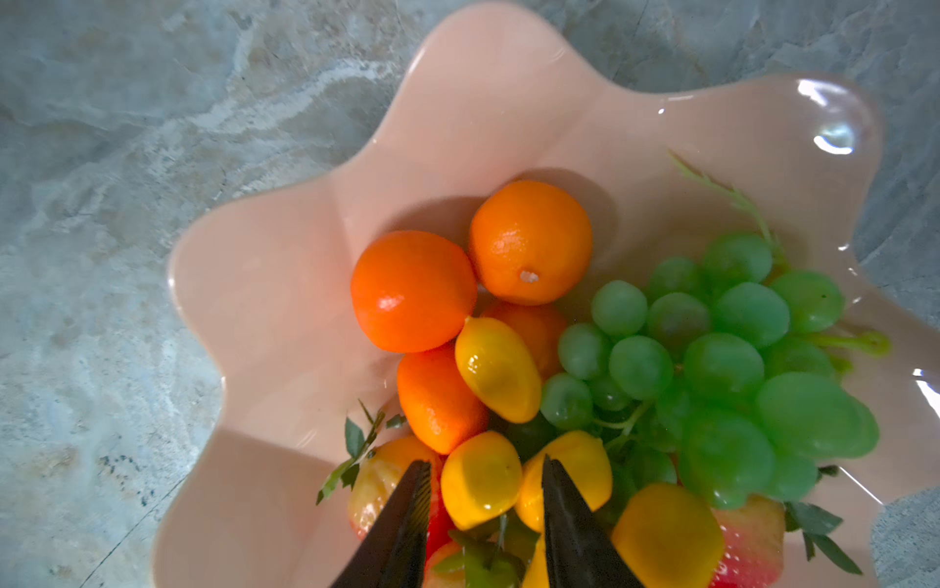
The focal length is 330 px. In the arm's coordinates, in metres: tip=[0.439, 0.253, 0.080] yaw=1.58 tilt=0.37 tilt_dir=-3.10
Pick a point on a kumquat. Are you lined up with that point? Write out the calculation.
Kumquat: pixel (480, 484)
Where the gripper would land: (480, 441)
Offset right in the image ~ 0.000 m
Offset up in the image ~ -0.010 m
Image right, in the arm's axes = (cos(yaw), sin(yaw)) = (cos(1.58), sin(1.58)) = (-0.009, 1.000)
Image up, in the arm's axes = (-sin(yaw), cos(yaw)) = (-1.000, -0.009)
Move = offset right * image right + offset up * image up = 0.000 * (-0.009, 1.000) + (-0.010) * (-1.000, -0.009) = (0.010, 0.000) m
Target = tip + move = (0.439, 0.253) + (0.010, 0.000) = (0.449, 0.253) m
Distance to move = sqrt(0.010**2 + 0.000**2) = 0.010 m
Lined up (within 0.02 m)? 0.010 < 0.02, so yes
